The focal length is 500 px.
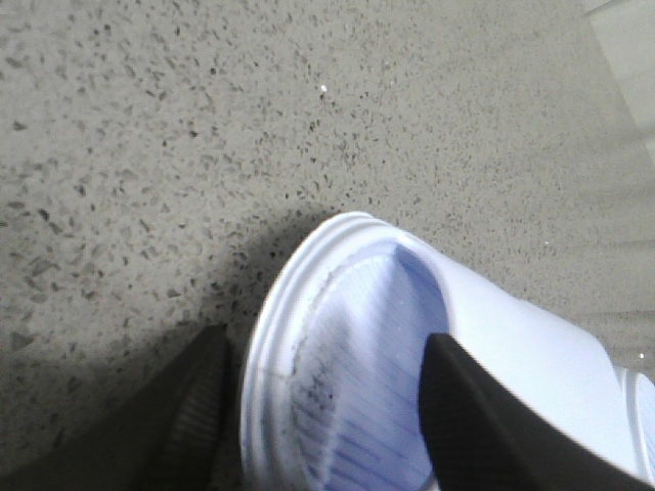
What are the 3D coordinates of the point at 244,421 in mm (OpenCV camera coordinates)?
(-19, 44, 112)

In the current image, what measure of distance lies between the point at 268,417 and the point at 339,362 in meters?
0.029

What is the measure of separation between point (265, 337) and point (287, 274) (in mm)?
17

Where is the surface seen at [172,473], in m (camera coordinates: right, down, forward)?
(-0.023, 0.037, 0.075)

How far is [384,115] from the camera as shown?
0.677 ft

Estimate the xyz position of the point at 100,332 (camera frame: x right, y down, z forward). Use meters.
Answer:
(-0.050, 0.024, 0.111)

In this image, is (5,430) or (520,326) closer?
(5,430)

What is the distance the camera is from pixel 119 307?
0.114 m

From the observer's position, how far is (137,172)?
4.86 inches

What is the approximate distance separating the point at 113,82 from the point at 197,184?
1.24 inches

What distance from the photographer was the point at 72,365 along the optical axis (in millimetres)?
105

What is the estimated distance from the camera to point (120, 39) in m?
0.126

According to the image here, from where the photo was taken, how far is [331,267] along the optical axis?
0.136 meters

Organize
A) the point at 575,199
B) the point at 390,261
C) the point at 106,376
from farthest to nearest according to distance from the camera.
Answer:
the point at 575,199 > the point at 390,261 > the point at 106,376

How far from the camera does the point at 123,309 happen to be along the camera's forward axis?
11.5 cm

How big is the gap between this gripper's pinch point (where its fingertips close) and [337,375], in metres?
0.021

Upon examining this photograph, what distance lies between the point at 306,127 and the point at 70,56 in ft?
0.246

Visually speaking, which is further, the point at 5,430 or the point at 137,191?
the point at 137,191

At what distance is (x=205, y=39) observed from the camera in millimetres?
146

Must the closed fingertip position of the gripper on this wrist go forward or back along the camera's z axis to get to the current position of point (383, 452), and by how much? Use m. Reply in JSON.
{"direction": "forward", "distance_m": 0.020}

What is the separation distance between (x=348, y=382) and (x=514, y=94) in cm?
24.3

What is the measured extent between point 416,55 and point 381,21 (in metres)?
0.026

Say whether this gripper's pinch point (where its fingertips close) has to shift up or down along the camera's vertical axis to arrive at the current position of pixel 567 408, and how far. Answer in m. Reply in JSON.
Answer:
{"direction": "down", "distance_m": 0.025}

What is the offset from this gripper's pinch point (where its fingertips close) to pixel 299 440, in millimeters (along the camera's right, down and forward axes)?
(-7, 19, 6)

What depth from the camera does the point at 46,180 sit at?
0.108 metres

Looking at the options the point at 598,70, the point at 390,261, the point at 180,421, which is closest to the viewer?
the point at 180,421

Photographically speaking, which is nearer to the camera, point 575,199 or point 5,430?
point 5,430
